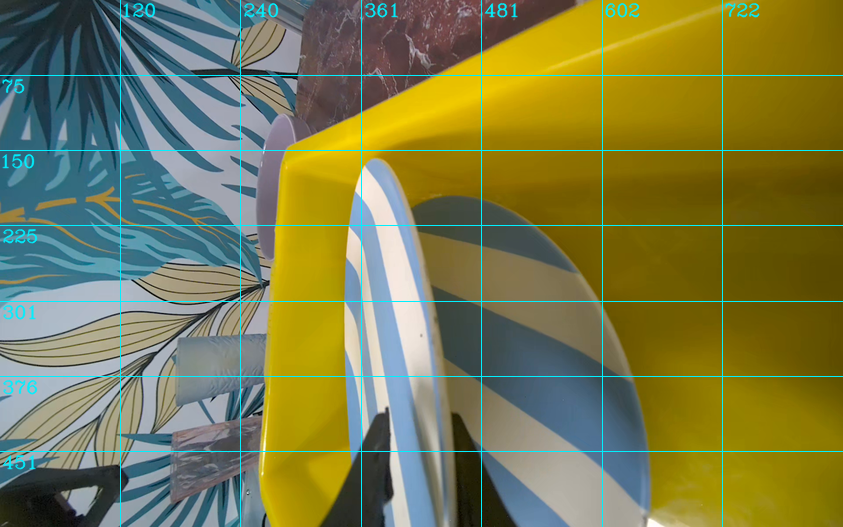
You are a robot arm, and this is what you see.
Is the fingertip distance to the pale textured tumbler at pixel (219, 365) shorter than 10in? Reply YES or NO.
NO.
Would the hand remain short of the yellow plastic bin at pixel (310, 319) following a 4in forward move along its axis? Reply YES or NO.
YES.
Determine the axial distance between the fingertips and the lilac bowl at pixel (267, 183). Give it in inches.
Approximately 13.2in.
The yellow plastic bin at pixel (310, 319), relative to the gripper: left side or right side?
Left.
